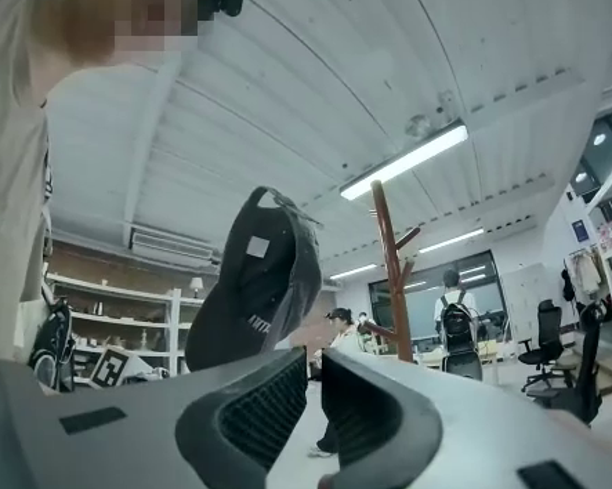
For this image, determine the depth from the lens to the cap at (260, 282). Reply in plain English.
The cap at (260, 282) is at a depth of 12.1 in.
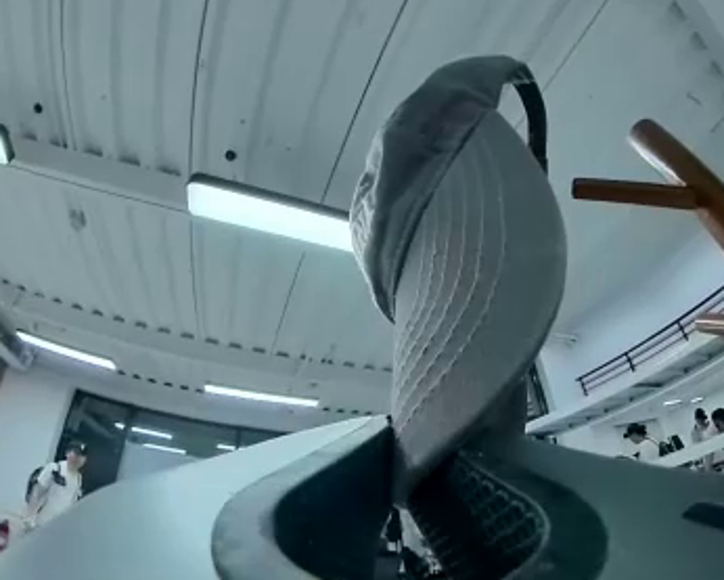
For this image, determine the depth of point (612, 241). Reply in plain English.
Point (612, 241) is at a depth of 75.5 in.
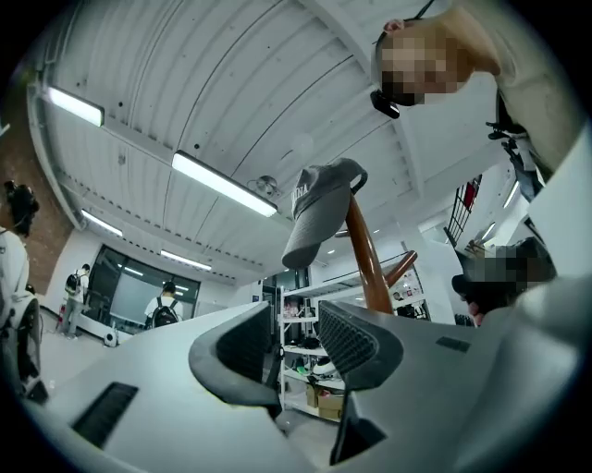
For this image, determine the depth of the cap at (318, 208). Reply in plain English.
The cap at (318, 208) is at a depth of 7.6 in.
